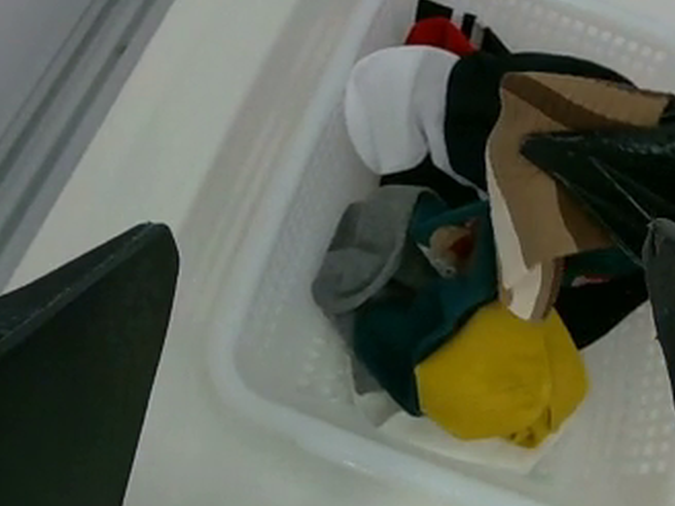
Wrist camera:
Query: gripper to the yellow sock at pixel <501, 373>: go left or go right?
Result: That's right.
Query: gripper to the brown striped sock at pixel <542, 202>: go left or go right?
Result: That's right.
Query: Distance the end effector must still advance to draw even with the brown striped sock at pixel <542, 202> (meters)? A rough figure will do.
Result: Roughly 0.14 m.
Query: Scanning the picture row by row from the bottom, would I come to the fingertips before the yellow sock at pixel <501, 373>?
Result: No.
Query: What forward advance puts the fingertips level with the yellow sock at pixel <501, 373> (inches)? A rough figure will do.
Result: About 4 in along the axis.
